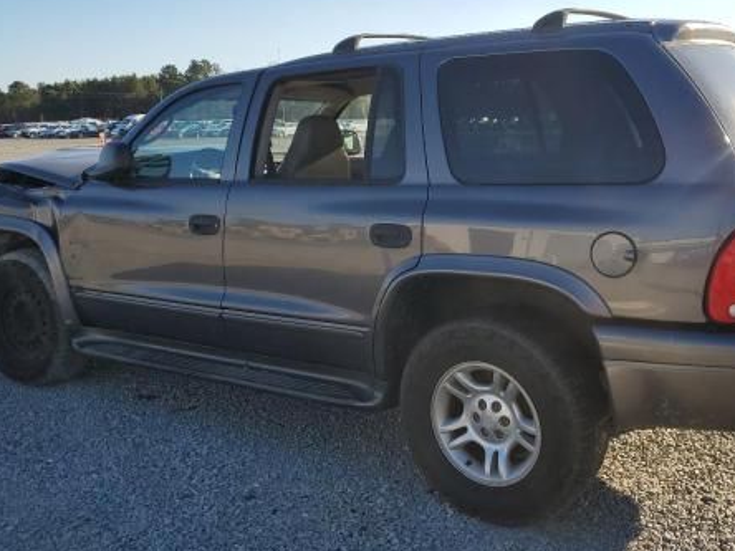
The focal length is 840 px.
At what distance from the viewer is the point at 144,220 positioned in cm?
453

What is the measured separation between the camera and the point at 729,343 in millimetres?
2800

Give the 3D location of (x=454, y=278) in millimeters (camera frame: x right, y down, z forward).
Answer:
(355, 13, 3417)

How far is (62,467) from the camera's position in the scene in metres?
4.13

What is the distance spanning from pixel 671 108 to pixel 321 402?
196cm

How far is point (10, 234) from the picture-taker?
5.44m

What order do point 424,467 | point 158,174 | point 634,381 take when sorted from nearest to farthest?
point 634,381
point 424,467
point 158,174

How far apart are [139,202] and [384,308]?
1728mm

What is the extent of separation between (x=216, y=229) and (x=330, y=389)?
1012 millimetres

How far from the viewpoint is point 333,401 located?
12.4 ft

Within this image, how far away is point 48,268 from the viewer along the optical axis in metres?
5.10

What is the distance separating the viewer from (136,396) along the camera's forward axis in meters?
5.13

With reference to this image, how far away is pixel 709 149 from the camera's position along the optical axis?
2841 millimetres

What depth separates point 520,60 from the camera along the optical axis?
3339 millimetres

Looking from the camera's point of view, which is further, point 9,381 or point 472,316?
point 9,381

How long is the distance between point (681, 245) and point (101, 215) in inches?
126

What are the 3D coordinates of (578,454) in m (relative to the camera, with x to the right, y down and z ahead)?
(0.79, 0.67, 3.13)

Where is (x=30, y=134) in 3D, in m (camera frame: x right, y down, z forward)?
(-30.91, -12.99, 78.73)

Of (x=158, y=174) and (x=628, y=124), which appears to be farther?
(x=158, y=174)

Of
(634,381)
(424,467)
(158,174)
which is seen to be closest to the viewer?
(634,381)

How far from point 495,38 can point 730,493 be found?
7.12 ft

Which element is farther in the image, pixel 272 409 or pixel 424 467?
pixel 272 409

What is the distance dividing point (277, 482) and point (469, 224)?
151 centimetres
